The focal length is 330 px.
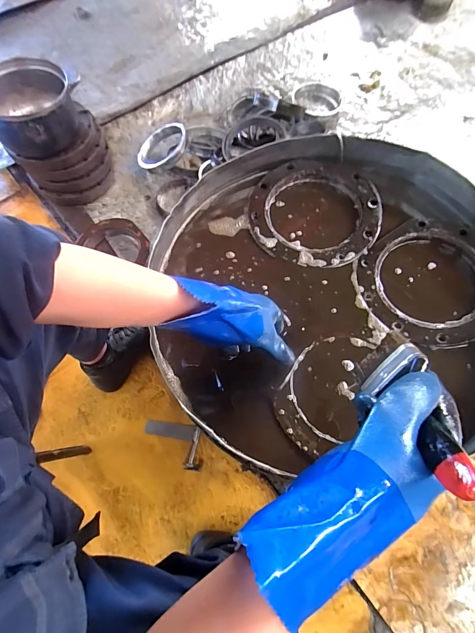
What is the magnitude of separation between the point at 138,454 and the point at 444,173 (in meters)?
0.821

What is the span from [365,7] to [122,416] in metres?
1.750

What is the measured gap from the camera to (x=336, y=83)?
128.7cm

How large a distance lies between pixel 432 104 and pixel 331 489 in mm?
1421

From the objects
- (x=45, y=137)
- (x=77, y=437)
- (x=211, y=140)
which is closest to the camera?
(x=77, y=437)

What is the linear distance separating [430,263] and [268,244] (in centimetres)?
26.5

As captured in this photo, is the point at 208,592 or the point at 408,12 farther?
the point at 408,12

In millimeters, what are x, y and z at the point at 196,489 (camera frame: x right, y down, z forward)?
(-98, 407, 730)

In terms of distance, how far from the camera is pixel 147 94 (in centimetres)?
131.7

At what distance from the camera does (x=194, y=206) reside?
24.71 inches

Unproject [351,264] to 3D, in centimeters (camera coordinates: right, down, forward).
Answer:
(18.5, -7.9, 57.6)

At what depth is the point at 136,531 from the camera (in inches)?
26.29

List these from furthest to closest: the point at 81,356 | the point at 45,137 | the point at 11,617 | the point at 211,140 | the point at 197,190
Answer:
1. the point at 211,140
2. the point at 45,137
3. the point at 81,356
4. the point at 197,190
5. the point at 11,617

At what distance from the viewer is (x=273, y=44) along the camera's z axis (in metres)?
1.335

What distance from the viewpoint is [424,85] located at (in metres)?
1.311

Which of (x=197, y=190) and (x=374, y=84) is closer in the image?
(x=197, y=190)

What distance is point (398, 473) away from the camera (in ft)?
0.784

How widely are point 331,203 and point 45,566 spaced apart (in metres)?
0.645

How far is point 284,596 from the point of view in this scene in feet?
0.659

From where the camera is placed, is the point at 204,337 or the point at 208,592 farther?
the point at 204,337

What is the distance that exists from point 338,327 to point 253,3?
1.585m

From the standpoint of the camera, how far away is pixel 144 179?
1.123 meters

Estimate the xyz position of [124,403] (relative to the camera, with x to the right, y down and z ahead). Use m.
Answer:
(-0.289, 0.226, 0.812)
